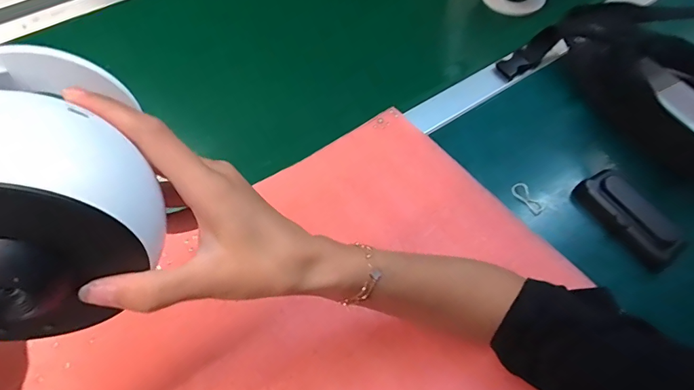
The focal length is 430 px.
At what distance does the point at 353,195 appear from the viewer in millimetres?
445

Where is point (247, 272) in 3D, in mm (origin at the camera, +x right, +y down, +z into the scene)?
(-50, 39, 216)

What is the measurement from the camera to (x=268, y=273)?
0.724 feet

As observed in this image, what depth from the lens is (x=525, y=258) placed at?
398mm

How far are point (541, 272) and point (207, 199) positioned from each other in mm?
315

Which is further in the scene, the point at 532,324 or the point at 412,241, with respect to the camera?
the point at 412,241

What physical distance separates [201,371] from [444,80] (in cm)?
89.8

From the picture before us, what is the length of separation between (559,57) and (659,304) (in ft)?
0.97

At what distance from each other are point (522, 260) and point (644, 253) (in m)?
0.12

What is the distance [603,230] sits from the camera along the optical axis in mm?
421

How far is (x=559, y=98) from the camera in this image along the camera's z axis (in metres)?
0.50

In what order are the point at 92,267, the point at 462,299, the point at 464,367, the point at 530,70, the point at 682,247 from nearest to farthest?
the point at 92,267
the point at 462,299
the point at 464,367
the point at 682,247
the point at 530,70

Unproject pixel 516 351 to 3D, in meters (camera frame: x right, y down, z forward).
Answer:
(0.123, 0.113, 0.307)

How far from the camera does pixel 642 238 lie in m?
0.40

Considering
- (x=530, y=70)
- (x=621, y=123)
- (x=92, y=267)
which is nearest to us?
(x=92, y=267)

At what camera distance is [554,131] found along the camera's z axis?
499 millimetres

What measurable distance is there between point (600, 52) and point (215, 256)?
1.650 feet

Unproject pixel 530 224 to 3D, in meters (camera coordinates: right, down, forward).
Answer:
(0.197, 0.031, 0.452)

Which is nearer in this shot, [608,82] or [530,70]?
[608,82]

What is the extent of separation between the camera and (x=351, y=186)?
45.0 cm

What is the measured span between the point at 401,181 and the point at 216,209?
0.881 ft

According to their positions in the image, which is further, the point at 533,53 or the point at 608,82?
the point at 533,53

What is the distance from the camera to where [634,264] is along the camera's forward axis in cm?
40.1
